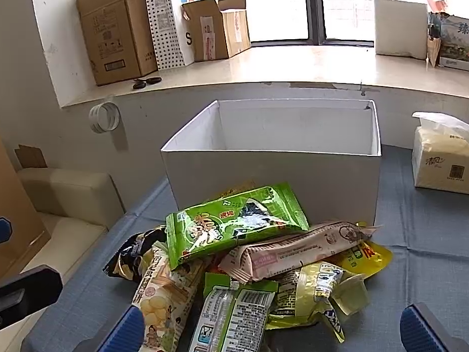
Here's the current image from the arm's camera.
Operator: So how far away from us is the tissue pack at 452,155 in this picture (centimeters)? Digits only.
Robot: 41.4
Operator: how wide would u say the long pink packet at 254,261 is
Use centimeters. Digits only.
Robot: 3.4
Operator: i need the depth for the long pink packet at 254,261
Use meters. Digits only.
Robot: 0.290
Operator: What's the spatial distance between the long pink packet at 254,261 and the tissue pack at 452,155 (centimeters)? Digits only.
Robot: 35.2
